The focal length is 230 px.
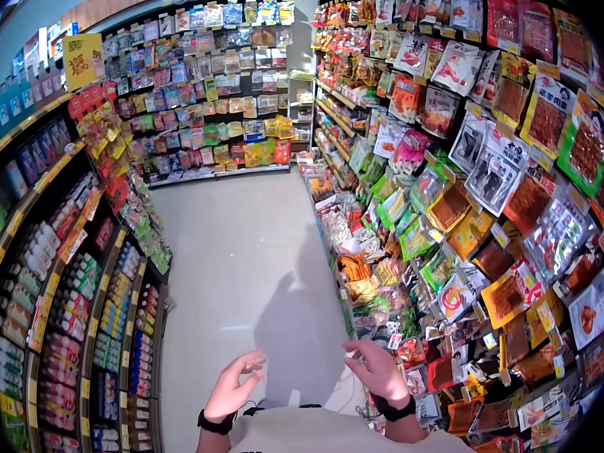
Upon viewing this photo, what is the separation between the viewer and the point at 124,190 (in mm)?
1053

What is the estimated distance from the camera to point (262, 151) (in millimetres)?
2588

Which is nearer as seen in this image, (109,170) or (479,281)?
(479,281)

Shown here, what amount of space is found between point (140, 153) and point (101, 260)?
6.001 feet

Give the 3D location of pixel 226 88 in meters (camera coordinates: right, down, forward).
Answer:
(-0.745, -1.386, 1.943)

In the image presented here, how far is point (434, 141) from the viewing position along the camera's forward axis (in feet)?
3.424

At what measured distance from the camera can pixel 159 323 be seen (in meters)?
1.300

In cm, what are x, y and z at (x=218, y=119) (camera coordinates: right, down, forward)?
(-89.1, -116.7, 221.1)

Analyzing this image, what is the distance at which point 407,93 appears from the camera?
981 millimetres

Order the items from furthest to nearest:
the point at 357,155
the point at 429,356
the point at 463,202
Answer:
the point at 357,155, the point at 429,356, the point at 463,202

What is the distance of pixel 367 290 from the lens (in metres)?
1.384

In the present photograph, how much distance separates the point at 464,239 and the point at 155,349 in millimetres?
1853

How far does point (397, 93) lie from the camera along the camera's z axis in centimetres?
105.0

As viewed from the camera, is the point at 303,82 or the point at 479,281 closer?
the point at 479,281

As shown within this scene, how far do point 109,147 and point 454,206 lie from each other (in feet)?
5.642

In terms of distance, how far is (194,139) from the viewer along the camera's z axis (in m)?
2.218

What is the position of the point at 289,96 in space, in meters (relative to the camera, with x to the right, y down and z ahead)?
(-0.117, -1.441, 2.281)

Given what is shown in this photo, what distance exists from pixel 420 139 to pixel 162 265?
1929 millimetres

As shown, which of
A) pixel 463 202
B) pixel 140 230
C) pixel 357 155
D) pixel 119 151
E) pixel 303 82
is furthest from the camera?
pixel 303 82

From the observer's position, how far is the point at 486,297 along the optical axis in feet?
2.066

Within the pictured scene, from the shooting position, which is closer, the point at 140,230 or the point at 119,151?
the point at 119,151

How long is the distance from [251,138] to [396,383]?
2603 mm

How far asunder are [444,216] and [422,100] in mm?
629
